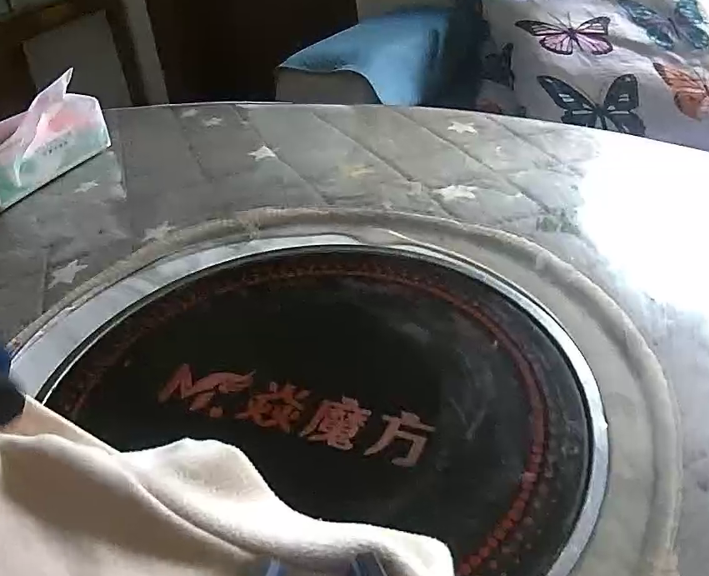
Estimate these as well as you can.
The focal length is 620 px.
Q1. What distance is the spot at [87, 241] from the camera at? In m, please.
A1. That's 0.37 m.

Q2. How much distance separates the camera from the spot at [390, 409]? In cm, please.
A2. The depth is 23 cm.

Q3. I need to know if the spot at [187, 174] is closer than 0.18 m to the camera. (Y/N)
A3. N

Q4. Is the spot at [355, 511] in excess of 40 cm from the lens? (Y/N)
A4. N

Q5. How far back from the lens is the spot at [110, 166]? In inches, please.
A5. About 19 in.

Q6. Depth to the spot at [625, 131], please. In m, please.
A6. Looks like 1.22 m.

